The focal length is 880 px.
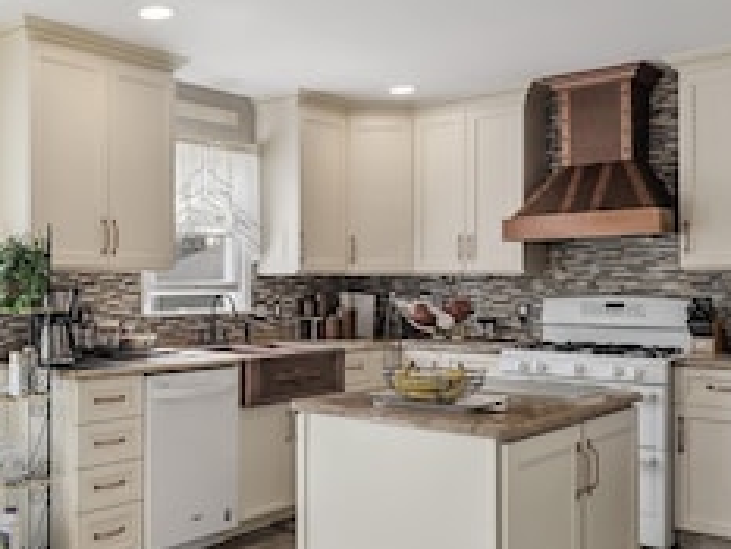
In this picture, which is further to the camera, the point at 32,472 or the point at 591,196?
the point at 591,196

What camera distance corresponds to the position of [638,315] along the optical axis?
5441 millimetres

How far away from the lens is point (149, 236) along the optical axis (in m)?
4.28

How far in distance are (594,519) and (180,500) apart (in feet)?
5.96

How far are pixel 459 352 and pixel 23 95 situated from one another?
2.91m

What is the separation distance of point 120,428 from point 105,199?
1094mm

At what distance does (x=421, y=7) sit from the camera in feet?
12.7

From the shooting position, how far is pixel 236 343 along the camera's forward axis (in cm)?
527

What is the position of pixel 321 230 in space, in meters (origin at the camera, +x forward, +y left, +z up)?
(5.52, 0.31, 0.27)

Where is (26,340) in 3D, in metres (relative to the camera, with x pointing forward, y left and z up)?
(3.88, 1.58, -0.31)

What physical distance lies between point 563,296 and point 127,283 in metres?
2.60

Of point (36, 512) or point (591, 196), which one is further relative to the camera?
point (591, 196)

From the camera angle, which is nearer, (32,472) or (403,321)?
(32,472)

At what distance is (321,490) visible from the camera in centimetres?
278

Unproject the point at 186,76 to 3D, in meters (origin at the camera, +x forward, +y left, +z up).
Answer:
(4.77, 0.99, 1.09)

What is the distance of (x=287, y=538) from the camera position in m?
4.45

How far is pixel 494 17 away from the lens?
162 inches

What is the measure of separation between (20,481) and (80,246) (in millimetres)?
1106

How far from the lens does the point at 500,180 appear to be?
560 centimetres

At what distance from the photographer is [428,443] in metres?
2.59

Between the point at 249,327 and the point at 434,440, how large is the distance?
3012mm
